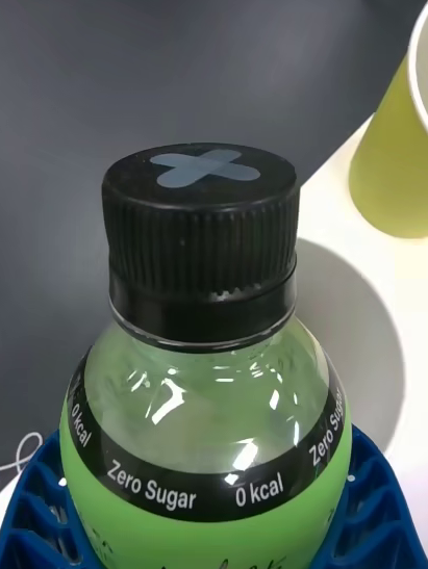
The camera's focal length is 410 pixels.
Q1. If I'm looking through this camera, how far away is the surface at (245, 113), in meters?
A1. 1.32 m, roughly.

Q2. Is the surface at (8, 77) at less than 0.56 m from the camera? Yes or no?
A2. no

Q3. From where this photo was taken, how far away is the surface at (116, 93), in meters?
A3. It's about 1.32 m away.

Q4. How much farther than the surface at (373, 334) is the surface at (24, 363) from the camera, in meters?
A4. 0.89 m.

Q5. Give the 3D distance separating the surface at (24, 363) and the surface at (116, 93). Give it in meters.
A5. It's about 0.90 m.

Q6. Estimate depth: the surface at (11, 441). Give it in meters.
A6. Around 1.17 m.

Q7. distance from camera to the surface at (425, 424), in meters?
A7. Estimated at 0.50 m.

